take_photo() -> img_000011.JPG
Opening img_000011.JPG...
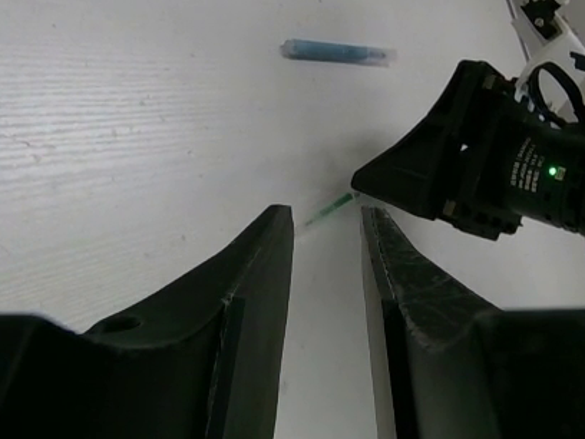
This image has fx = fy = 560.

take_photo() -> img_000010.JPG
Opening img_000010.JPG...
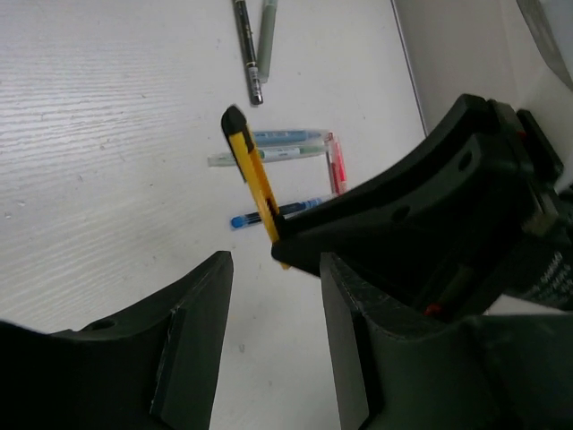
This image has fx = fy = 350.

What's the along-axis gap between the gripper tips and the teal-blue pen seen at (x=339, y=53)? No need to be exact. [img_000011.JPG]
26 centimetres
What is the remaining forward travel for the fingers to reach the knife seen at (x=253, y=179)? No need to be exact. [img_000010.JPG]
5 centimetres
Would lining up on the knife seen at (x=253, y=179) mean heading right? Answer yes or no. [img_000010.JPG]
no
